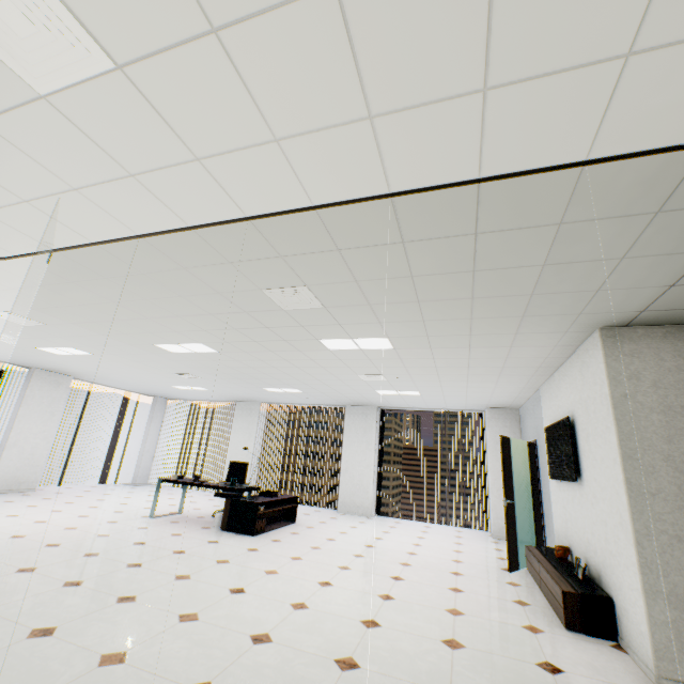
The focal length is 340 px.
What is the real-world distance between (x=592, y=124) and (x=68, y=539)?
24.2 feet

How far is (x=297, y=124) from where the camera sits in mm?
1678

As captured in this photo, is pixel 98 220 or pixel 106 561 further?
pixel 106 561

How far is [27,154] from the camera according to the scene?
79.0 inches

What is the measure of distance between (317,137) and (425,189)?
2.26 ft

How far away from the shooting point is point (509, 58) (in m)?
1.33

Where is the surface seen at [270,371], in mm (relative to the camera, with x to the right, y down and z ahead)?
(-1443, 597, 6941)

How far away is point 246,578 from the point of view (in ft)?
13.5

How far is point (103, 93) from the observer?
5.28 feet

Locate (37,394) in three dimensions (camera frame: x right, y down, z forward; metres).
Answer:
(-7.90, 1.37, 8.88)

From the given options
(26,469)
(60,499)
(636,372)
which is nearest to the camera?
(636,372)

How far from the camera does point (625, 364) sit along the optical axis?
3.44 m

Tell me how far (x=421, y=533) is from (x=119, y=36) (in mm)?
8817

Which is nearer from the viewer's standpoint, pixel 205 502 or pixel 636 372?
pixel 636 372

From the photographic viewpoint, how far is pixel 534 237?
2.33m

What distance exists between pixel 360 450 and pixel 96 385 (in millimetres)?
8655

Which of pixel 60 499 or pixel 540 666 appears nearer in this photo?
pixel 540 666

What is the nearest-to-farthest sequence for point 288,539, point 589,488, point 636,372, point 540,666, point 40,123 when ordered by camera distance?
point 40,123 < point 540,666 < point 636,372 < point 589,488 < point 288,539

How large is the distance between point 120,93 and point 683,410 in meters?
4.85

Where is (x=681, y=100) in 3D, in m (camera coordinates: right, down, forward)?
(1.42, -1.01, 1.43)

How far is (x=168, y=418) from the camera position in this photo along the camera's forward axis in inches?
505

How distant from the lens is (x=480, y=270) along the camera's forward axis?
2781 mm

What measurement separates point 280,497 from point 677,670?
20.0 ft
